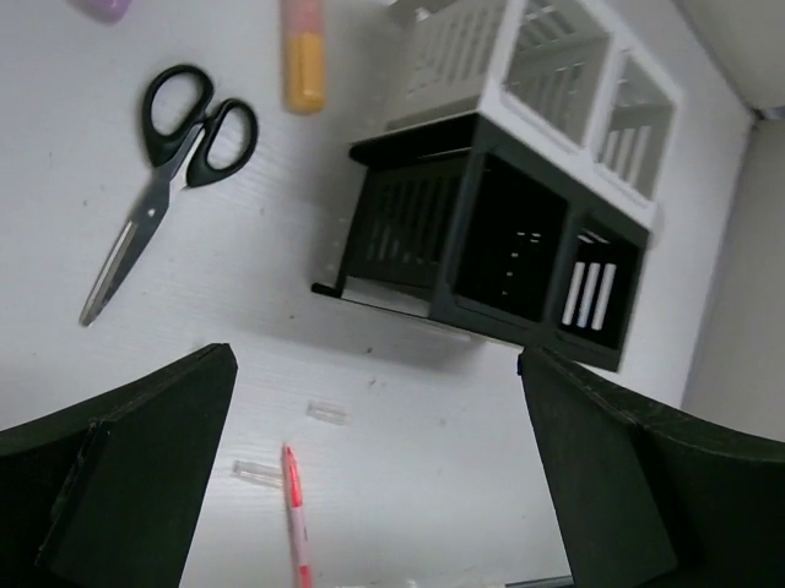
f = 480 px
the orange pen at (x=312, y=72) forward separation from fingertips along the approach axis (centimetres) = 22
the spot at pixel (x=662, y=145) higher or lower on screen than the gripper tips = higher
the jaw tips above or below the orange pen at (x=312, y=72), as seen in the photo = below
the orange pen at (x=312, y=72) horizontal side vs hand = left
